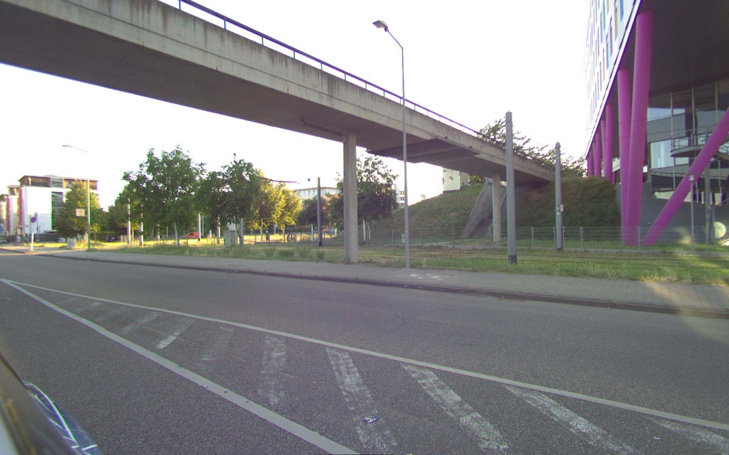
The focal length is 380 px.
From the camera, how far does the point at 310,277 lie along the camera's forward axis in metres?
12.7

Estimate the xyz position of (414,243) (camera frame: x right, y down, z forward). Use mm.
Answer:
(4668, 1432, 31973)

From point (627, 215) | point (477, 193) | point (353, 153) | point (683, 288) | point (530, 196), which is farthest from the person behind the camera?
point (477, 193)

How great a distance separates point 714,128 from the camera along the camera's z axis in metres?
24.4

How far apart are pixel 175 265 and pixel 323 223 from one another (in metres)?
22.9

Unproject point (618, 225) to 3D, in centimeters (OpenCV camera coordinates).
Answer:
(2069, -5, 3016)

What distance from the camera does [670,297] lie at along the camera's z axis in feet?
26.2

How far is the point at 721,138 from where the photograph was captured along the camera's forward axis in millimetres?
22500

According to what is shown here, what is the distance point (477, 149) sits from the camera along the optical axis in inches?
958

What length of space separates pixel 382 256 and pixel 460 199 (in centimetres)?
2285

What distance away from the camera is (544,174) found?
3664 cm

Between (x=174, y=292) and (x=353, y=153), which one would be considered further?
(x=353, y=153)

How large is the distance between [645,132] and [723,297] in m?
17.3

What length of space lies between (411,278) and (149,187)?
23164 millimetres

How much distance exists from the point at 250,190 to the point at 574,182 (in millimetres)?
29668

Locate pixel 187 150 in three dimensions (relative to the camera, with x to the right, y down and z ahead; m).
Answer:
(-13.19, -5.65, 29.14)

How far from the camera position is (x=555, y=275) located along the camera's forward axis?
11.3 meters

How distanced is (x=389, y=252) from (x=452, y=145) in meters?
9.41

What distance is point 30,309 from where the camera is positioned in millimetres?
7534

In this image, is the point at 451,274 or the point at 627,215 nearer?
the point at 451,274

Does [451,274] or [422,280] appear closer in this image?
[422,280]

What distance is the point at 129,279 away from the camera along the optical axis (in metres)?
12.8

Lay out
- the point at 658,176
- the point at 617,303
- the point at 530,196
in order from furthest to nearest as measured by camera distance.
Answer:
the point at 530,196
the point at 658,176
the point at 617,303
